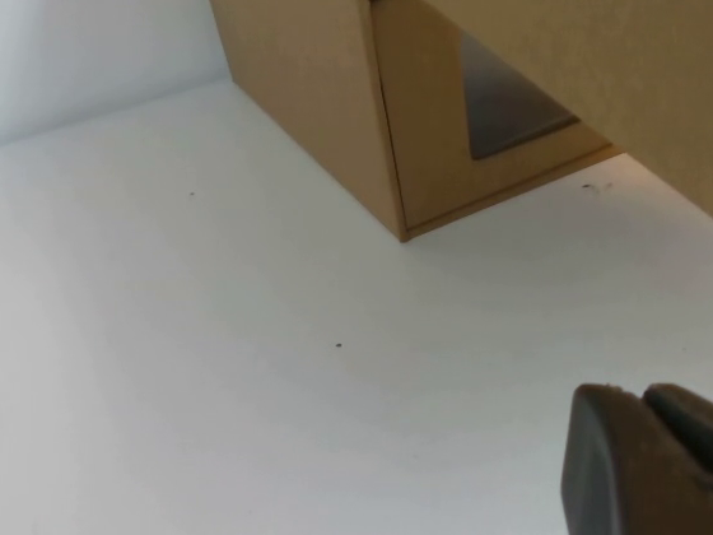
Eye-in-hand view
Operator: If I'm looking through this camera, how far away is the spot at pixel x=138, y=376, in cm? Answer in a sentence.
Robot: Along the camera's viewing axis, the spot at pixel x=138, y=376 is 37.4cm out.
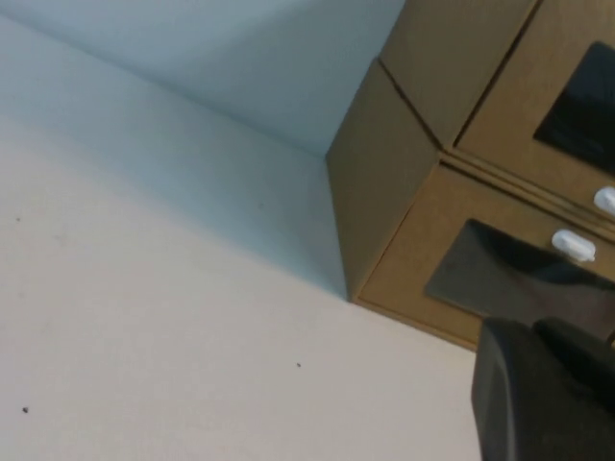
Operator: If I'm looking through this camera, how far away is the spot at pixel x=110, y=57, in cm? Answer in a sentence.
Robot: Along the camera's viewing axis, the spot at pixel x=110, y=57 is 68.0cm out.
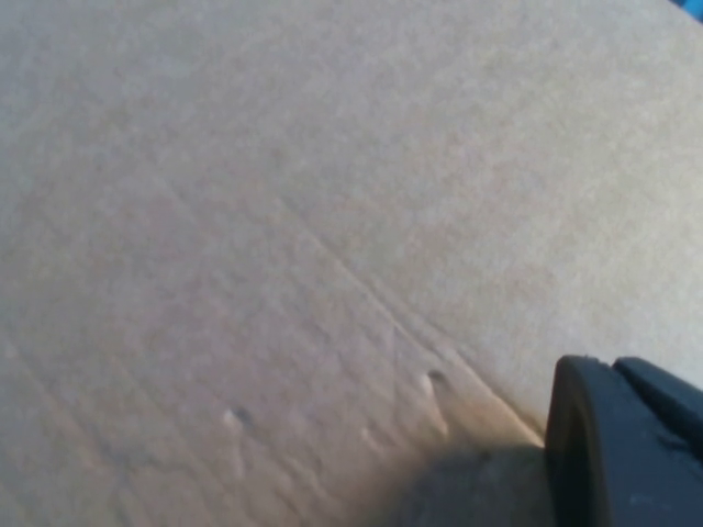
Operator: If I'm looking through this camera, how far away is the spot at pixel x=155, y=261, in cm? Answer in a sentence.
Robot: Along the camera's viewing axis, the spot at pixel x=155, y=261 is 13.1cm out.
